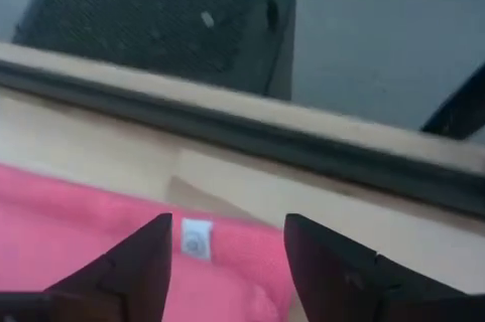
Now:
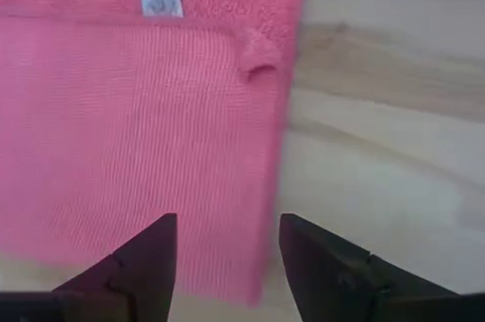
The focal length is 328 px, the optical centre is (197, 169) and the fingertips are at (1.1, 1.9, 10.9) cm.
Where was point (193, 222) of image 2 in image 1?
out of view
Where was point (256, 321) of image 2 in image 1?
out of view
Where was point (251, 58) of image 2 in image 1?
[256, 312]
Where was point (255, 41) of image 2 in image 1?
[261, 298]
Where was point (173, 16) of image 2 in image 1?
[202, 256]
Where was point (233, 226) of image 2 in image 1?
out of view
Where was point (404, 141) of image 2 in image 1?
out of view
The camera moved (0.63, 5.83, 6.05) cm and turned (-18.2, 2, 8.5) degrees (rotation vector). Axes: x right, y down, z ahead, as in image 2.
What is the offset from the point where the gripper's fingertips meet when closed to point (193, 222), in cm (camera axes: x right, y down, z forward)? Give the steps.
Match in image 1: out of view, so can't triangulate
Estimated depth ≈ 16.0 cm
Right of the camera = (x - centre x) × depth / focal length = (193 - 197) × 16.0 / 328 = -0.2 cm
Down from the camera = (y - centre y) × depth / focal length = (222 - 169) × 16.0 / 328 = 2.6 cm
Offset = (right, down, depth) - fingertips = (-0.2, 2.6, 16.0) - (1.1, 1.9, 10.9) = (-1.3, 0.7, 5.1) cm
If I closed now, would that point be between the fingertips? no
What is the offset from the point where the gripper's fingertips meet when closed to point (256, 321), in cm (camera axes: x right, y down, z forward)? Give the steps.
Match in image 1: out of view, so can't triangulate
Estimated depth ≈ 15.4 cm
Right of the camera = (x - centre x) × depth / focal length = (256 - 197) × 15.4 / 328 = 2.8 cm
Down from the camera = (y - centre y) × depth / focal length = (321 - 169) × 15.4 / 328 = 7.1 cm
Offset = (right, down, depth) - fingertips = (2.8, 7.1, 15.4) - (1.1, 1.9, 10.9) = (1.7, 5.2, 4.5) cm
If I closed now, would that point be between the fingertips? no
